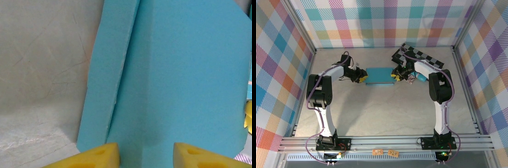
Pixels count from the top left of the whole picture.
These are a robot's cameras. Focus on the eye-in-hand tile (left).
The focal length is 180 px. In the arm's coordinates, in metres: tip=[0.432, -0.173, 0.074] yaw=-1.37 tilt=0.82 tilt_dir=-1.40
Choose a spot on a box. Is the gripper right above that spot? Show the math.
Box: pixel (184, 65)
Where the gripper would land: (146, 152)
Offset right in the picture ~ 0.043 m
Offset up in the picture ~ 0.034 m
Picture right, in the arm's axes = (cos(yaw), sin(yaw)) = (cos(-1.37), sin(-1.37)) = (0.199, -0.980)
Picture up, in the arm's axes = (-sin(yaw), cos(yaw)) = (0.980, 0.199)
Move = offset right * picture right + offset up * picture up = 0.043 * (0.199, -0.980) + 0.034 * (0.980, 0.199) = (0.042, -0.035) m
New position = tip + move = (0.432, -0.173) + (0.042, -0.035) = (0.474, -0.208) m
Distance to move = sqrt(0.042**2 + (-0.035)**2) = 0.055 m
Lined up (within 0.02 m)? 0.055 >= 0.02, so no
